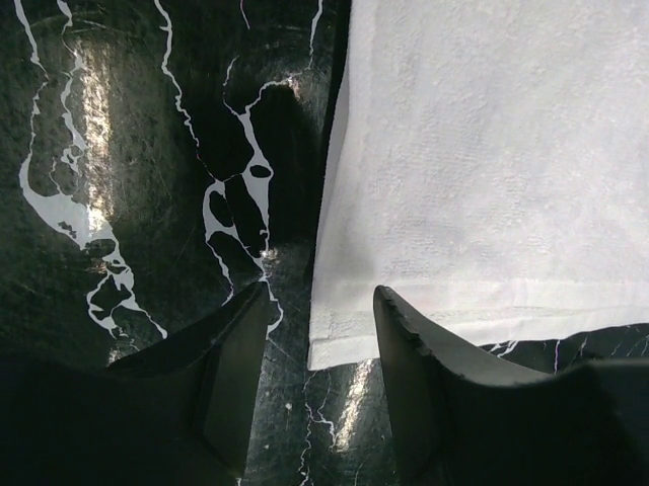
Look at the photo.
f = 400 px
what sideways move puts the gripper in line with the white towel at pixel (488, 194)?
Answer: Estimate: 7.2 cm right.
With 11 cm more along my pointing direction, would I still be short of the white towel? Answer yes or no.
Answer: No
